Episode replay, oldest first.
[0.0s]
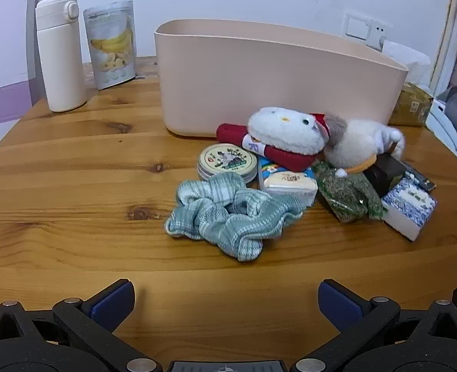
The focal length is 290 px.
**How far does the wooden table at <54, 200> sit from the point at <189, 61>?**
approx 7.0 inches

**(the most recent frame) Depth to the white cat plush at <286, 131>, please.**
Around 9.0 inches.

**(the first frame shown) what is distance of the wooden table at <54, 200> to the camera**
Close to 9.0 inches.

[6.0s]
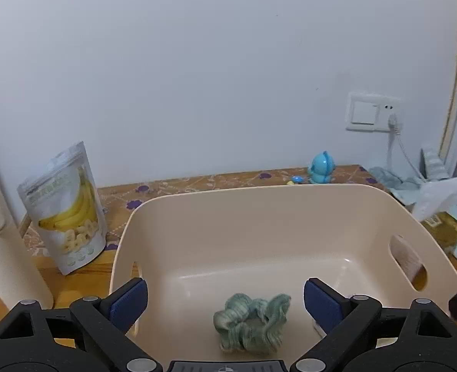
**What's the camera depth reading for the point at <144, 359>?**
It's 2.3 inches away.

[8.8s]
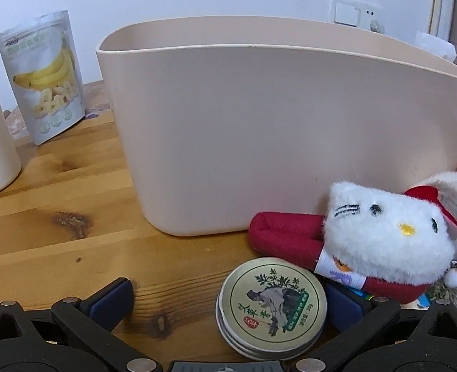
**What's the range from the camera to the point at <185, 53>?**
Somewhere near 3.9 inches.

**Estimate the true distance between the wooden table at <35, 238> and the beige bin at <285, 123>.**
roughly 7.5 inches

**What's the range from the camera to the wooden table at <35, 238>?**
7.0 inches or so.

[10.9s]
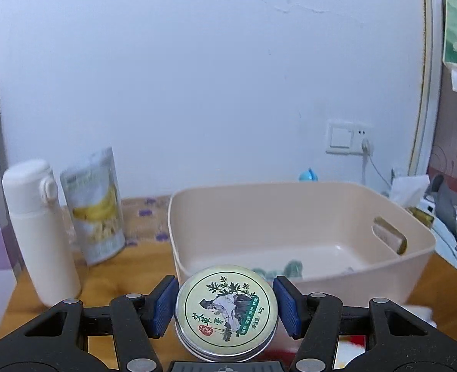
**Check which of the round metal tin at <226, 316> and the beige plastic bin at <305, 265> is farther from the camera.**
the beige plastic bin

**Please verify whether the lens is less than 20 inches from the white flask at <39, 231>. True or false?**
true

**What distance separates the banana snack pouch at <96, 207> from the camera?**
It's roughly 15.4 inches from the lens.

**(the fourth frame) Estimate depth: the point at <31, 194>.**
It's about 9.8 inches away.

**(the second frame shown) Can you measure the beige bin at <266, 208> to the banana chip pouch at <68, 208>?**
That's roughly 10.0 inches.

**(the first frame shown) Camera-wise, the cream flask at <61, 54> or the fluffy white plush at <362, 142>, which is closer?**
The closer one is the fluffy white plush.

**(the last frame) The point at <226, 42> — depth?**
22.3 inches from the camera.

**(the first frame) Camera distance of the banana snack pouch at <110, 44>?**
Depth: 16.8 inches.

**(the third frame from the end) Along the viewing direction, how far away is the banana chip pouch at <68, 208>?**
About 13.3 inches from the camera.

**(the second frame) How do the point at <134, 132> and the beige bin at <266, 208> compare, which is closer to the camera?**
The closer one is the beige bin at <266, 208>.

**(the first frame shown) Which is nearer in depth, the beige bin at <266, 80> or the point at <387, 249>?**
The point at <387, 249>, by the look of it.

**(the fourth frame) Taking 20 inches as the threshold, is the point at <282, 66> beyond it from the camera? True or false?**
true

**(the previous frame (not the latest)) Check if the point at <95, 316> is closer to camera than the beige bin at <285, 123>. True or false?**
true

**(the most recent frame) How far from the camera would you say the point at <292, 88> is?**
The point at <292, 88> sits about 25.5 inches away.

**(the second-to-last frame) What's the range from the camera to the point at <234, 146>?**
Its depth is about 5.1 inches.

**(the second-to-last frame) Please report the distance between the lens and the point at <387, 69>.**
4.4 inches from the camera.

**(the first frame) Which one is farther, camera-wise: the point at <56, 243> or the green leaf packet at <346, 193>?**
That's the green leaf packet at <346, 193>.

